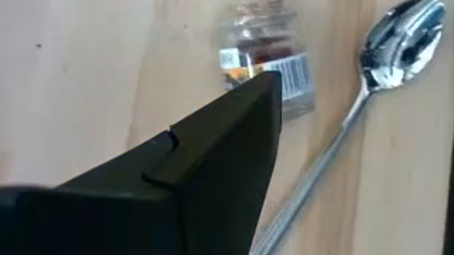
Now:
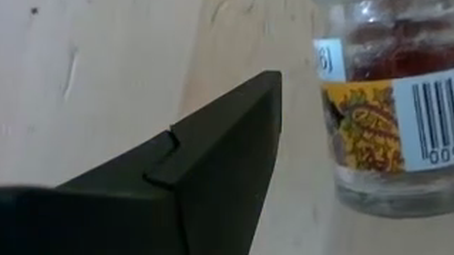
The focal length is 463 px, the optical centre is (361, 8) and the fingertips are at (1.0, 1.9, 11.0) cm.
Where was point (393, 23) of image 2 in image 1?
[259, 39]
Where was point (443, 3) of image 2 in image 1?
[282, 29]
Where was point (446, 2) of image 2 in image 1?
[283, 28]
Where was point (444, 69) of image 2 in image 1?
[284, 58]
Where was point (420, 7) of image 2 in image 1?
[272, 31]
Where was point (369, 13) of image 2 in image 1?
[248, 35]
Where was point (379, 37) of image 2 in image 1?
[252, 46]
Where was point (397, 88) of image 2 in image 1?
[264, 67]
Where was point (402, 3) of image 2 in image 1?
[263, 30]
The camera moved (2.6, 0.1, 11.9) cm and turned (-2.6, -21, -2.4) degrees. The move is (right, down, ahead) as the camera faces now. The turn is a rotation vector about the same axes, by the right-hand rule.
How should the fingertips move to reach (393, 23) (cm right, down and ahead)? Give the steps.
Match in image 1: (259, 39)
Lens distortion: small
Without the rotation = (259, 39) rotated by (2.6, 21, 2.4) degrees = (430, 17)
Shift in x = 430 - 393 = 37 px
Pixels from centre = 430 - 361 = 69 px
Depth = (focal length * move right - pixels from centre * move ahead) / shift = (463 * 2.6 - 69 * 11.9) / 37 = (1203.8 - 821.1) / 37 = 382.7 / 37 = 10.3 cm
Right of the camera = (x - centre x) * depth / focal length = (393 - 361) * 10.3 / 463 = 0.7 cm
Down from the camera = (y - centre y) * depth / focal length = (23 - 8) * 10.3 / 463 = 0.3 cm
From the fingertips = (right, down, depth) - fingertips = (0.7, 0.3, 10.3) - (1.0, 1.9, 11.0) = (-0.3, -1.6, -0.7) cm
If I closed now, would that point be between the fingertips? maybe
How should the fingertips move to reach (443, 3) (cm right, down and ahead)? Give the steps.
Match in image 1: (282, 29)
Lens distortion: small, but the parallax is too slight for a reliable depth
Depth: about 9.7 cm
Right of the camera = (x - centre x) * depth / focal length = (443 - 361) * 9.7 / 463 = 1.7 cm
Down from the camera = (y - centre y) * depth / focal length = (3 - 8) * 9.7 / 463 = -0.1 cm
From the fingertips = (right, down, depth) - fingertips = (1.7, -0.1, 9.7) - (1.0, 1.9, 11.0) = (0.7, -2.0, -1.3) cm
If I closed now, would that point be between the fingertips? no
